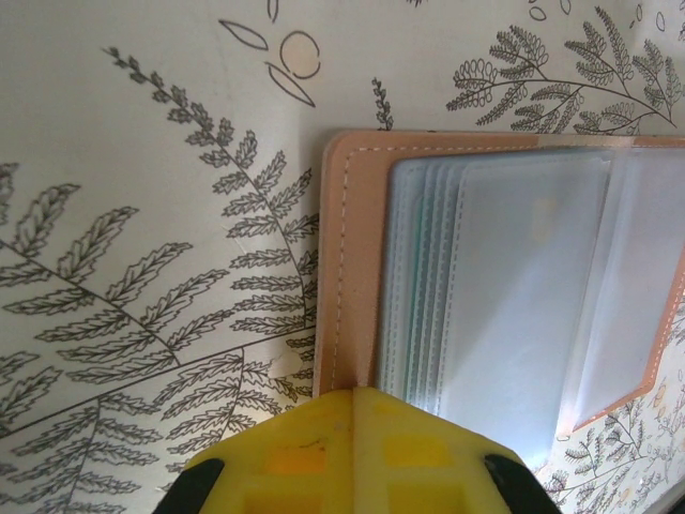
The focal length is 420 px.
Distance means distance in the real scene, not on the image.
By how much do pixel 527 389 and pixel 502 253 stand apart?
0.05 meters

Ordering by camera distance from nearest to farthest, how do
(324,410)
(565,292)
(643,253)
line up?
1. (324,410)
2. (565,292)
3. (643,253)

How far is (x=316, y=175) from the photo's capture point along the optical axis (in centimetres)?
7.7

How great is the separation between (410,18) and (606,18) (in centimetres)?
6.7

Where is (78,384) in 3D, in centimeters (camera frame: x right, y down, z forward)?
(-4.2, 2.0, 6.5)

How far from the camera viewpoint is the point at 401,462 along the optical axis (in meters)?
0.07

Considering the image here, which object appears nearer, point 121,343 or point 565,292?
point 121,343

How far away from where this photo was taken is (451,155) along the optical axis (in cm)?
8.2

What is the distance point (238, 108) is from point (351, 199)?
24 mm

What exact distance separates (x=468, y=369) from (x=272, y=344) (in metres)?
0.05

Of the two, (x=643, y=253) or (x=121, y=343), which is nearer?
(x=121, y=343)

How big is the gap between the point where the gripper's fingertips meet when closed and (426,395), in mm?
17

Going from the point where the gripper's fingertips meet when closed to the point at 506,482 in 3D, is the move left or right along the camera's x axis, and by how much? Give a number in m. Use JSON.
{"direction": "right", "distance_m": 0.020}

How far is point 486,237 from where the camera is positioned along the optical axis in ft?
0.29

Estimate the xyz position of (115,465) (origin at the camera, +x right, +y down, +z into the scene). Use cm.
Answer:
(-4.0, 3.6, 7.2)

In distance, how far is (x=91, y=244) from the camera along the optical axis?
6.1 centimetres

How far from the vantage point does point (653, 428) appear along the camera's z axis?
0.24 meters

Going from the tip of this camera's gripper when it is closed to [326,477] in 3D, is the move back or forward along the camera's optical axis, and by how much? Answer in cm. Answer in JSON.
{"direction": "back", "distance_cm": 3.4}

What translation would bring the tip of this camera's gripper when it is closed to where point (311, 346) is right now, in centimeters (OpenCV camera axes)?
(-0.9, -1.6, -0.6)

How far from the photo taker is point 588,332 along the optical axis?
0.13 metres

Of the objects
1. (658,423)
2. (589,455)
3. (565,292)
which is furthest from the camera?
(658,423)

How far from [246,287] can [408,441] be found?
39 millimetres

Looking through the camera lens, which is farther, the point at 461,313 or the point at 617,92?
the point at 617,92

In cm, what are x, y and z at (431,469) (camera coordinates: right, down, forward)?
(1.2, 3.1, 6.0)

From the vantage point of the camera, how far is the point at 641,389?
7.45 inches

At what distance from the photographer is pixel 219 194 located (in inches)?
2.70
